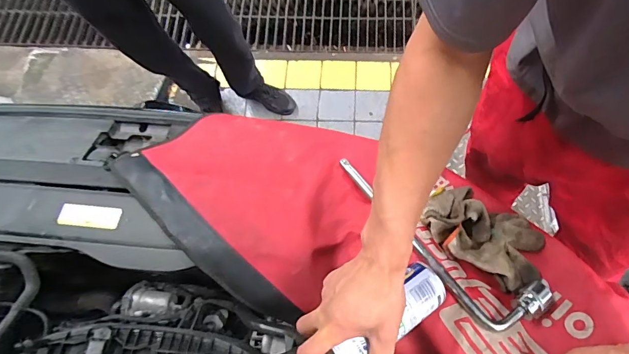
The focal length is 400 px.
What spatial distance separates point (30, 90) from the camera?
159.9 cm

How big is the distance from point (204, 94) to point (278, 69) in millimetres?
361

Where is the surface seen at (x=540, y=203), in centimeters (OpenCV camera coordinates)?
(78.7, 9.2, 126.4)

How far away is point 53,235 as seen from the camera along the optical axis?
1.997ft

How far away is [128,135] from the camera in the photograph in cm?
74.2

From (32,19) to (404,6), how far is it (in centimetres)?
148.0

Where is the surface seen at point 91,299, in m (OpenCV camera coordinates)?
(-0.365, 0.208, 0.717)

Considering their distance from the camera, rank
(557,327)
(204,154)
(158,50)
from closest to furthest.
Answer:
(557,327) → (204,154) → (158,50)

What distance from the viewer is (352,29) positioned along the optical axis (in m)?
1.831

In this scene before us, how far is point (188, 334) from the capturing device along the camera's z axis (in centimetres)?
57.5

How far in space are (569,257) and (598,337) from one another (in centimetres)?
11.2

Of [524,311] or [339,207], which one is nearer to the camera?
[524,311]

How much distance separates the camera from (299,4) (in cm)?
185.4

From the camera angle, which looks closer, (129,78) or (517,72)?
(517,72)

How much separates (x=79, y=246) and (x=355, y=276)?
41.0cm

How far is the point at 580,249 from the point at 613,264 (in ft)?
0.236

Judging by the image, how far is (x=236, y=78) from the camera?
1.457 meters

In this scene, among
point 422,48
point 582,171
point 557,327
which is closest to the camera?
point 422,48

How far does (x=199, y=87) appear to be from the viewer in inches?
57.33

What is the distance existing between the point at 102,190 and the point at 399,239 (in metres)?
0.461

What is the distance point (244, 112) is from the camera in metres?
1.644

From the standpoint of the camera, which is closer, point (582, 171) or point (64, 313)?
point (582, 171)

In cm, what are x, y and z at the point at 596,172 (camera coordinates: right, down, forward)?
(42.8, -0.8, 54.2)
